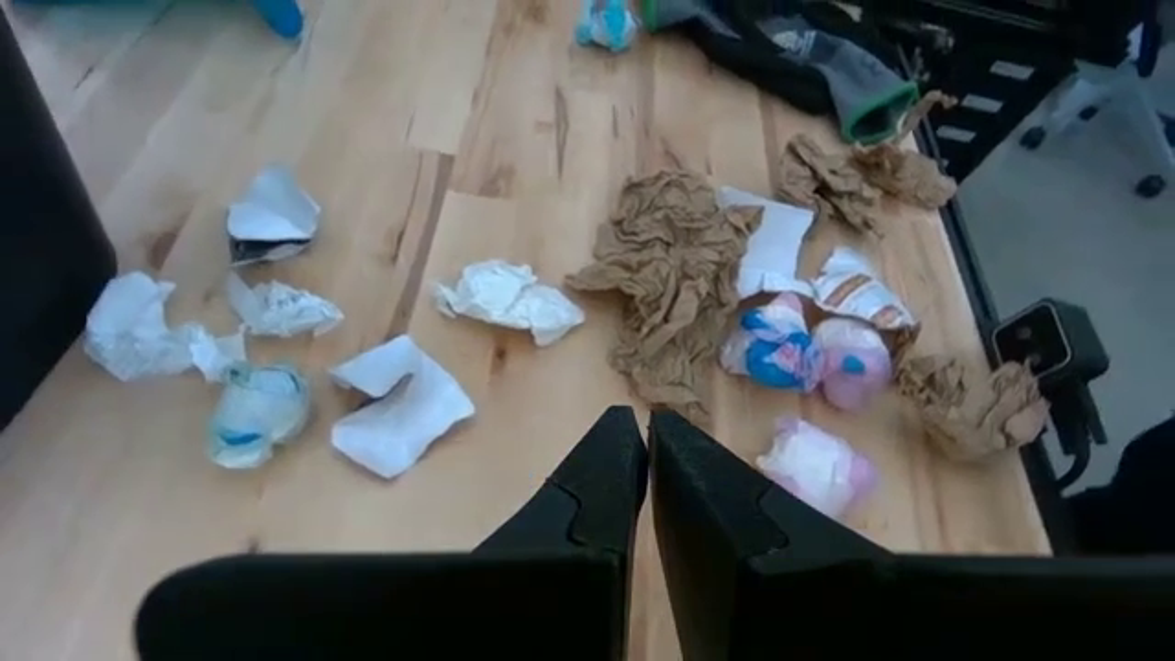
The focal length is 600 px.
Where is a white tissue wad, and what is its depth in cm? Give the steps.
Pixel: (386, 434)
Edges: (336, 448), (436, 363)
Span in the image = √((436 − 336)² + (448 − 363)²) = 131 px
Physical span ≈ 6.1 cm
Distance = focal length × physical span ÷ span in the image = 600 × 6.1 ÷ 131 = 27.9 cm
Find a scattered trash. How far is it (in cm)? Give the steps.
Pixel: (279, 311)
Edges: (276, 335), (287, 285)
Span in the image = √((287 − 276)² + (335 − 285)²) = 51 px
Physical span ≈ 2.5 cm
Distance = focal length × physical span ÷ span in the image = 600 × 2.5 ÷ 51 = 29.4 cm
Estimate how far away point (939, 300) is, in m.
0.411
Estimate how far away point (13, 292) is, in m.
0.241
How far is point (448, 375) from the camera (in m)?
0.300
